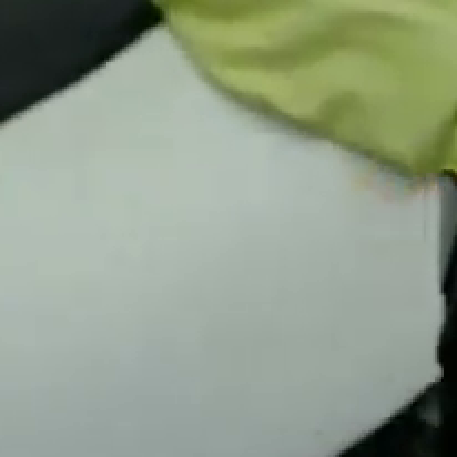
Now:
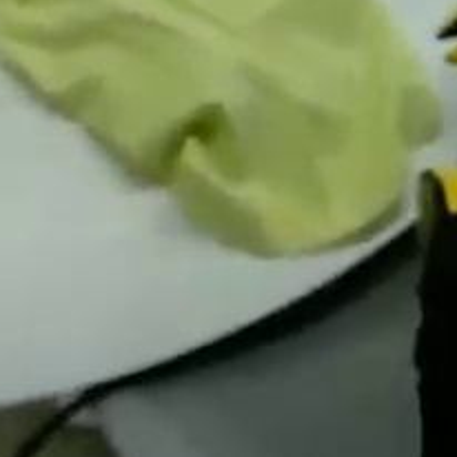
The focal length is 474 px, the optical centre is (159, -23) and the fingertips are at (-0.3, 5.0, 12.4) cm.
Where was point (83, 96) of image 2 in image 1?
[336, 113]
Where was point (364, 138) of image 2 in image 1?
out of view
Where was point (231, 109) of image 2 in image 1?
out of view
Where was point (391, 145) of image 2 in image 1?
out of view
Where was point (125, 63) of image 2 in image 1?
[368, 66]
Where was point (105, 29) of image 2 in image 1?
[336, 34]
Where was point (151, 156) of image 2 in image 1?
[426, 155]
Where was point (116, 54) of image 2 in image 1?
[355, 58]
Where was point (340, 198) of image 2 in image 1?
out of view
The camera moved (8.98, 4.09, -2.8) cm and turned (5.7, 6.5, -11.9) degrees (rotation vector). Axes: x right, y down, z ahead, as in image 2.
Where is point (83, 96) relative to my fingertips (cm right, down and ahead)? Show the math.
Match in image 1: (336, 113)
Lens distortion: too large to triangulate
Estimated depth: about 25.3 cm
Right of the camera: about -4.2 cm
Down from the camera: about 6.5 cm
From the fingertips = (right, down, depth) - fingertips = (-4.2, 6.5, 25.3) - (-0.3, 5.0, 12.4) = (-3.9, 1.5, 12.9) cm
Would the fingertips close on that exact spot? no
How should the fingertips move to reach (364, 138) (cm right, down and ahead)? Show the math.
Match in image 1: out of view, so can't triangulate
Estimated depth: about 25.3 cm
Right of the camera: about 12.3 cm
Down from the camera: about 9.6 cm
From the fingertips = (right, down, depth) - fingertips = (12.3, 9.6, 25.3) - (-0.3, 5.0, 12.4) = (12.6, 4.6, 12.9) cm
Would the fingertips close on that exact spot? no
